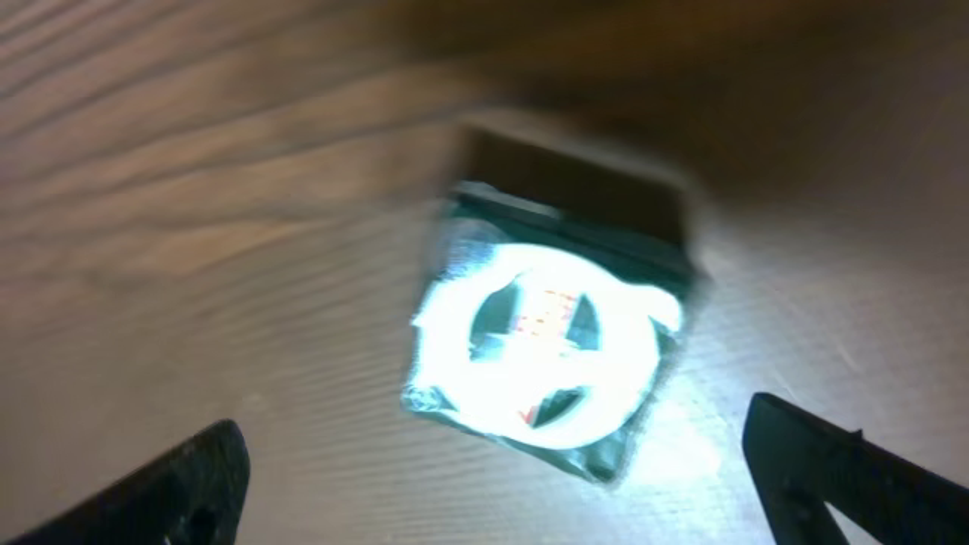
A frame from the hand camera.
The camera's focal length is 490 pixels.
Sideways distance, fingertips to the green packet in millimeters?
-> Right: 16 mm
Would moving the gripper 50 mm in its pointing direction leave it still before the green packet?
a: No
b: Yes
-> a
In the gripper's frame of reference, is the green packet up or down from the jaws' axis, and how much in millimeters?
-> Up: 10 mm
